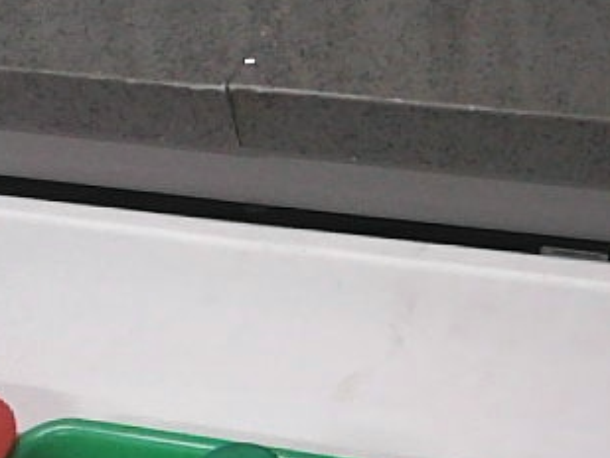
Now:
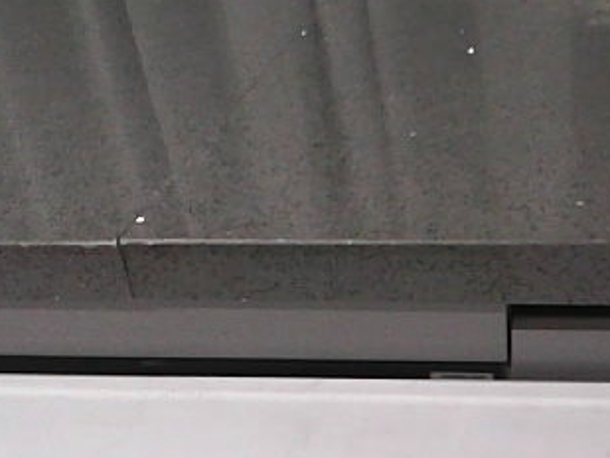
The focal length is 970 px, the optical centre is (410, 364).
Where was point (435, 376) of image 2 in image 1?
[546, 251]
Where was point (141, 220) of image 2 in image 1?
[250, 61]
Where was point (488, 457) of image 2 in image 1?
[597, 349]
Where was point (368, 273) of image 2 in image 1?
[489, 142]
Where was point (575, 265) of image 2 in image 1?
out of view
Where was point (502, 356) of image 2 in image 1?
out of view
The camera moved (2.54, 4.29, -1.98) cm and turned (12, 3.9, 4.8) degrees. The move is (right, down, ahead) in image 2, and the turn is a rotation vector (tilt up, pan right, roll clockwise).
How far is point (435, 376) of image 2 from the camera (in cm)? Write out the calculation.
Same point in image 1: (546, 251)
Lens distortion: small
With the camera's turn undone = (546, 251) rotated by (-12, -3.9, -4.8) degrees = (477, 447)
Shift in y = 447 - 376 = 71 px
Pixels from centre = 447 - 364 = 83 px
Depth = (focal length * move down - pixels from centre * move ahead) / shift = (970 * 4.29 - 83 * (-1.98)) / 71 = (4161.3 - (-164.34)) / 71 = 4325.64 / 71 = 60.9 cm
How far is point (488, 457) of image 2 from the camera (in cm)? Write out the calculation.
Same point in image 1: (597, 349)
Lens distortion: small
With the camera's turn undone = (597, 349) rotated by (-12, -3.9, -4.8) degrees = (538, 540)
Shift in y = 540 - 457 = 83 px
Pixels from centre = 540 - 364 = 176 px
Depth = (focal length * move down - pixels from centre * move ahead) / shift = (970 * 4.29 - 176 * (-1.98)) / 83 = (4161.3 - (-348.48)) / 83 = 4509.78 / 83 = 54.3 cm
